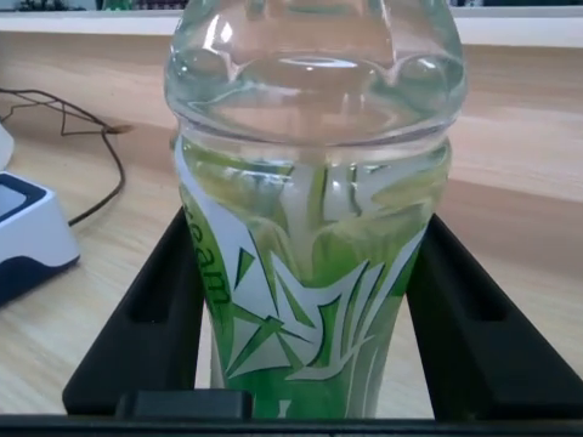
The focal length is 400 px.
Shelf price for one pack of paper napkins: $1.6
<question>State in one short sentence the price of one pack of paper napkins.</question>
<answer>One pack of paper napkins costs $1.6.</answer>
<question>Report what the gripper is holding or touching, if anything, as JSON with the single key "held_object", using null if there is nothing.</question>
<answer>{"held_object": "bottle"}</answer>
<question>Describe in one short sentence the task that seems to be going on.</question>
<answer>The gripper seems to be grasping a clear bottle with a green and white label.</answer>
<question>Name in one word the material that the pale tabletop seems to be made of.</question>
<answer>Wood</answer>
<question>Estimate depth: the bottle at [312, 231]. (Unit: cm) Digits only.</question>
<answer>8.1</answer>
